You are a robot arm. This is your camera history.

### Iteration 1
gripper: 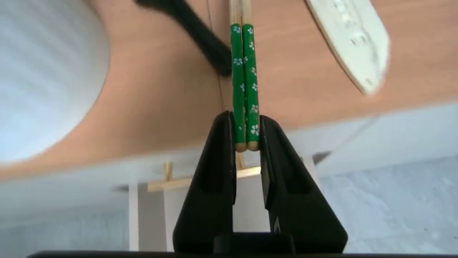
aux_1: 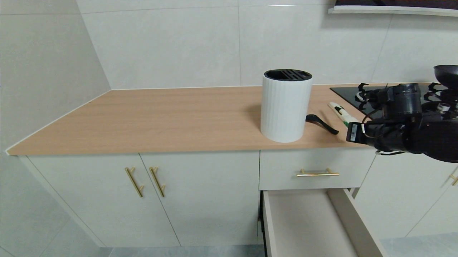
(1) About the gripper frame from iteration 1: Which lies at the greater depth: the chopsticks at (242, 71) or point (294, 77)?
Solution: point (294, 77)
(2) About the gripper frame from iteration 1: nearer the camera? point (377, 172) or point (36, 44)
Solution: point (36, 44)

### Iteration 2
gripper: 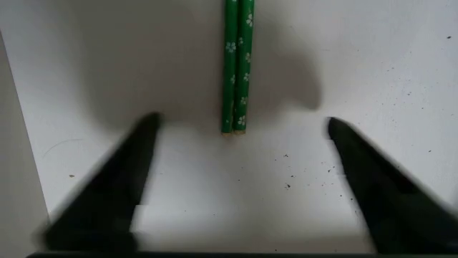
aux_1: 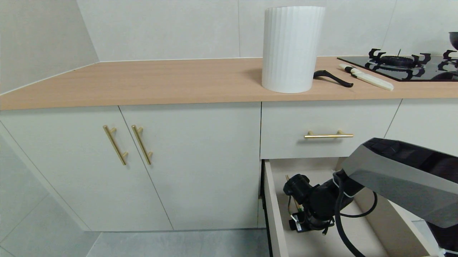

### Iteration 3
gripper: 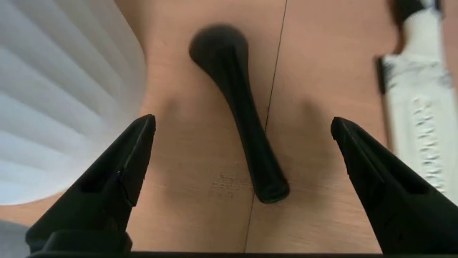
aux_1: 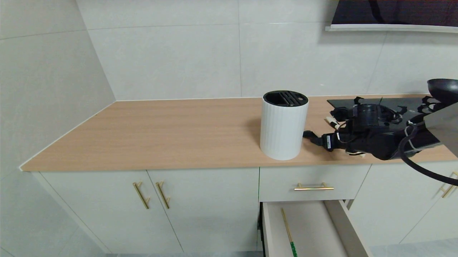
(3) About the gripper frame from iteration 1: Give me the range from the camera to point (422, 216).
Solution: 0.822 metres
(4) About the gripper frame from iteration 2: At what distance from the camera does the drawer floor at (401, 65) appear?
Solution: 0.143 metres
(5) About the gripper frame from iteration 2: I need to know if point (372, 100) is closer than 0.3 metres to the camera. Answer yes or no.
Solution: yes
